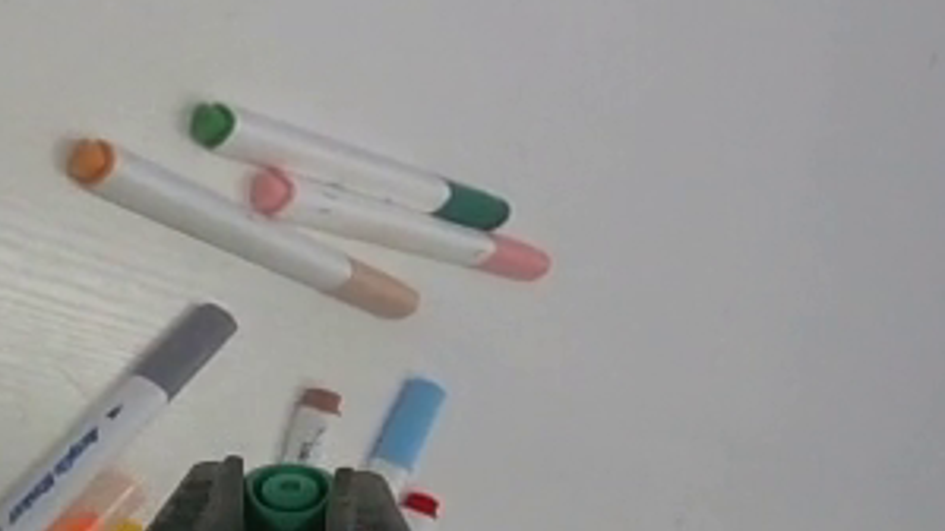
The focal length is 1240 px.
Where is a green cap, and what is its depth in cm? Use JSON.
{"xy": [210, 121], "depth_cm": 33.8}
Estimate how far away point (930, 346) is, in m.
0.644
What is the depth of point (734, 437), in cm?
52.8
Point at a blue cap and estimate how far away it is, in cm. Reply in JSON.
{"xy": [406, 428], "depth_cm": 39.3}
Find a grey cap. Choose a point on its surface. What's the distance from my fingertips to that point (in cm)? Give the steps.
Where the fingertips would meet: at (292, 494), depth ~ 14.9 cm
Grey cap: at (175, 358), depth ~ 33.9 cm
Forward = object depth - fingertip depth = 33.9 - 14.9 = 19.0 cm
Right of the fingertips ~ -3.9 cm
Down from the fingertips ~ -1.6 cm
Total distance = sqrt(forward**2 + right**2 + down**2) = sqrt(19.0**2 + (-3.9)**2 + (-1.6)**2) = 19.5 cm
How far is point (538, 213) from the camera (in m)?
0.436
